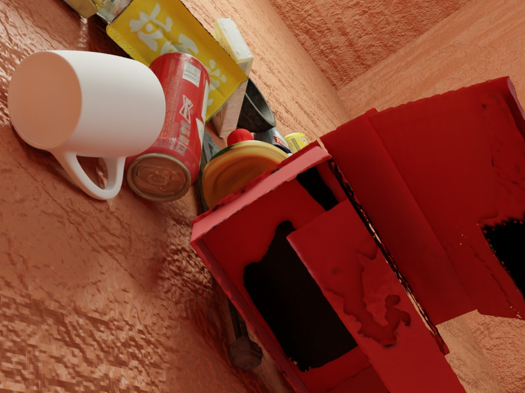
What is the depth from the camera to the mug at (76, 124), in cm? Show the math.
Opposite edges: (8, 113), (165, 113)
Actual size across the line of sight ≈ 11.9 cm
Size in pixels = 165 - 8 = 157 px
Focal length ≈ 540 px
Depth = focal length · actual size / size in pixels = 540 · 11.9 / 157 = 40.9 cm
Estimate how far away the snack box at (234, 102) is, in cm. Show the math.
Opposite edges: (229, 18), (227, 137)
Actual size across the line of sight ≈ 16.6 cm
Size in pixels = √((229 - 227)² + (137 - 18)²) = 119 px
Depth = focal length · actual size / size in pixels = 540 · 16.6 / 119 = 75.3 cm
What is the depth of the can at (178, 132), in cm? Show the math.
Opposite edges: (189, 54), (153, 201)
Actual size across the line of sight ≈ 14.7 cm
Size in pixels = √((189 - 153)² + (201 - 54)²) = 151 px
Depth = focal length · actual size / size in pixels = 540 · 14.7 / 151 = 52.6 cm
